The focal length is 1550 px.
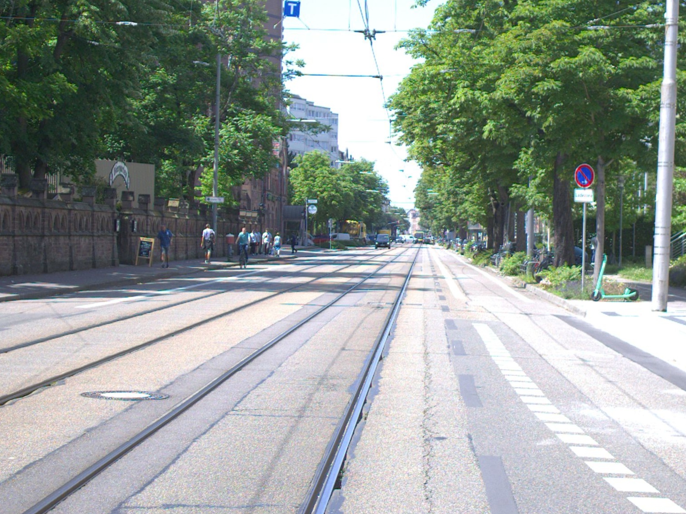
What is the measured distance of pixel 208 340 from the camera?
21322mm

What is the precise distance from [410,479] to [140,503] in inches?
70.4

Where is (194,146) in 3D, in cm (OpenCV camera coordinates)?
(-733, -545, 7682)

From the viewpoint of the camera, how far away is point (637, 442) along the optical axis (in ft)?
39.3

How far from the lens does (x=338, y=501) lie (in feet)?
29.9

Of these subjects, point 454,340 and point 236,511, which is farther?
point 454,340

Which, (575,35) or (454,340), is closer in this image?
(454,340)

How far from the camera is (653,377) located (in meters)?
18.2

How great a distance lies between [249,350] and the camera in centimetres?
1974

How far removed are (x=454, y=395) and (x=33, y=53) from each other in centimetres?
4467

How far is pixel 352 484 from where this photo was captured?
31.9 ft

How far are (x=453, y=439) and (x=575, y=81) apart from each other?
2759 centimetres

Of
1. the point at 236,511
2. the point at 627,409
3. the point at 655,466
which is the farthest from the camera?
the point at 627,409

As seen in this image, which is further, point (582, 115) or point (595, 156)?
point (595, 156)

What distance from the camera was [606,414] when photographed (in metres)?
13.9

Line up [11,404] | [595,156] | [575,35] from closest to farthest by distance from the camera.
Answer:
[11,404] < [575,35] < [595,156]

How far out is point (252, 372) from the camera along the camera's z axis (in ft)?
57.3

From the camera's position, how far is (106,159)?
64.2m

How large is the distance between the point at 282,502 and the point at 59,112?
4280cm

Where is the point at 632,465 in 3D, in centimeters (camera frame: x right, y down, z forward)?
(200, 144, 1066)

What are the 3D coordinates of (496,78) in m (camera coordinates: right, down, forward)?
(4.86, -5.64, 48.97)

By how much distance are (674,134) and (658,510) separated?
29745 mm

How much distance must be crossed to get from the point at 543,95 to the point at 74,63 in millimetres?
20055
